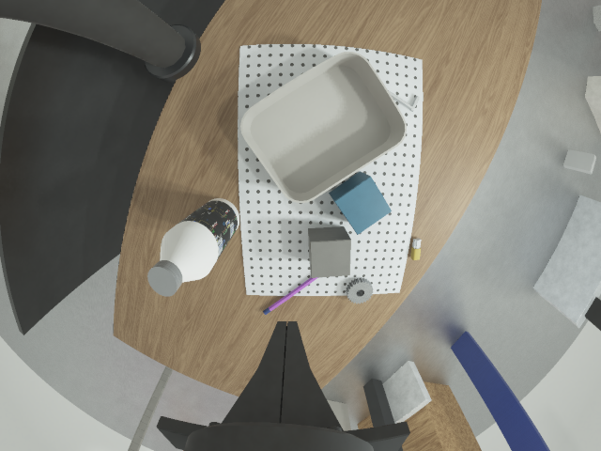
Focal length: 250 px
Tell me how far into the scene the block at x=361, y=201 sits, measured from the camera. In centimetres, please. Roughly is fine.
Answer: It's 30 centimetres away.
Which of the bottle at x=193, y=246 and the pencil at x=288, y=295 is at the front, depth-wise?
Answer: the bottle
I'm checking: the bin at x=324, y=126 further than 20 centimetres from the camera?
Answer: yep
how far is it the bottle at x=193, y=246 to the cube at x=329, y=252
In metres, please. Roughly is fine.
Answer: I'd say 0.17 metres.
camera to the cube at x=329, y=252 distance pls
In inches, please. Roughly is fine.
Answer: 13 inches or so.
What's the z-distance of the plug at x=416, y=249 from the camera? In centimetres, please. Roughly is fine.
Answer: Roughly 38 centimetres from the viewpoint.
